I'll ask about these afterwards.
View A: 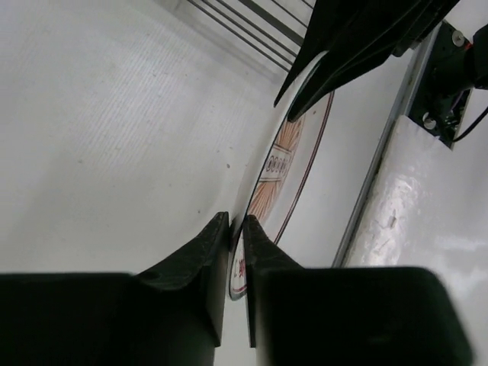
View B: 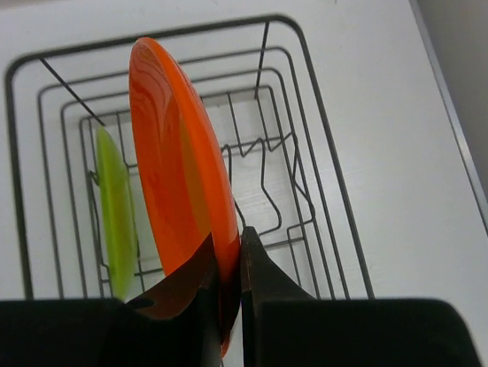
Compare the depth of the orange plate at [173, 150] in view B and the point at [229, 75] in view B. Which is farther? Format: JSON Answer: {"estimate": "point at [229, 75] in view B"}
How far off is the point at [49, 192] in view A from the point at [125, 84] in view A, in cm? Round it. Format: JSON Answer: {"estimate_cm": 15}
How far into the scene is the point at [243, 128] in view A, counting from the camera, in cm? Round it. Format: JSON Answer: {"estimate_cm": 40}
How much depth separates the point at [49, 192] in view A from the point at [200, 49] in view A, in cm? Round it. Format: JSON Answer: {"estimate_cm": 6}
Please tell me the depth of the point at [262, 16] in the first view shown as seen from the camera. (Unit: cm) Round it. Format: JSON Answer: {"estimate_cm": 41}
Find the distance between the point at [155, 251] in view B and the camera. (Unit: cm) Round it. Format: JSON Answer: {"estimate_cm": 37}
